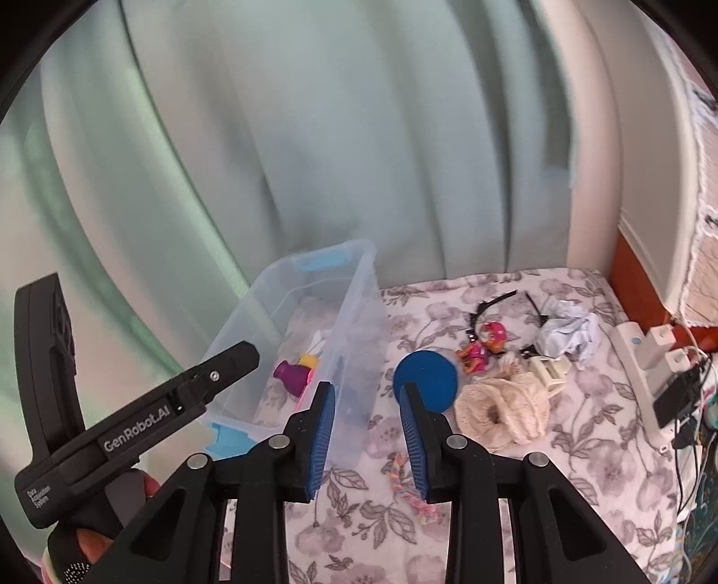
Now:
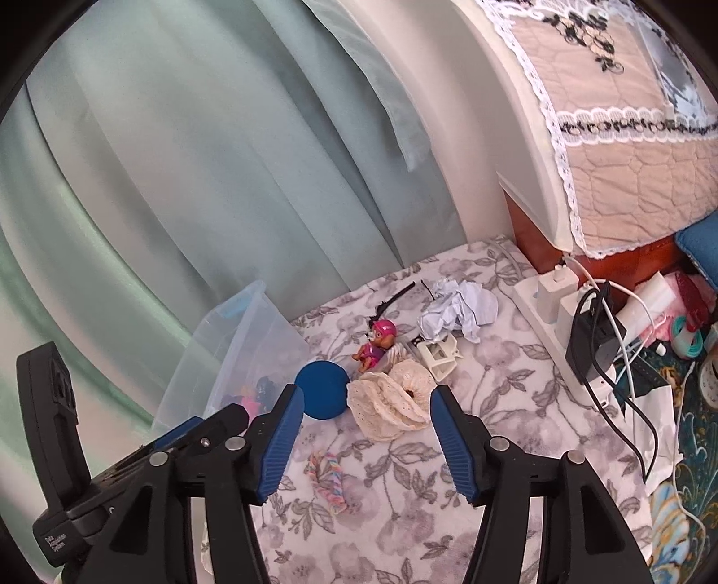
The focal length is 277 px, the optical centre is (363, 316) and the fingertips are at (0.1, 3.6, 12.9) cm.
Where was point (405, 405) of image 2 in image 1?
[531, 420]
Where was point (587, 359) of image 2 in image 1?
[672, 410]
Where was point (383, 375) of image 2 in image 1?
[515, 385]
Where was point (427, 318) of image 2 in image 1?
[555, 337]
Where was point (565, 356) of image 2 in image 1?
[653, 402]
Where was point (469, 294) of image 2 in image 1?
[591, 324]
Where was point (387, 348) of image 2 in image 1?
[497, 353]
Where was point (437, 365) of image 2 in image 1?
[552, 384]
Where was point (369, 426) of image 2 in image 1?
[472, 432]
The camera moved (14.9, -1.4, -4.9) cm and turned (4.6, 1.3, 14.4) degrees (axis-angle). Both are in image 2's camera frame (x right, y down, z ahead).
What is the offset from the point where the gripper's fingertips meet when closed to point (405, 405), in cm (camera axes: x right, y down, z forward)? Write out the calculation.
Match in image 1: (531, 420)
Lens distortion: too large to triangulate
Depth by eye: about 27.8 cm
Right of the camera: about 4.4 cm
Down from the camera: about 9.3 cm
From the fingertips = (right, down, depth) - fingertips = (4.4, 9.3, 27.8) - (0.1, 3.6, 12.9) = (4.3, 5.7, 14.9) cm
Is that point where the fingertips would close? no
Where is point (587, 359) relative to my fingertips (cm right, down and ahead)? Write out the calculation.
Match in image 1: (672, 410)
Lens distortion: too large to triangulate
Depth by eye: about 18.0 cm
Right of the camera: about 19.5 cm
Down from the camera: about 3.7 cm
From the fingertips = (right, down, depth) - fingertips = (19.5, 3.7, 18.0) - (0.1, 3.6, 12.9) = (19.4, 0.1, 5.1) cm
Is that point where the fingertips would close? no
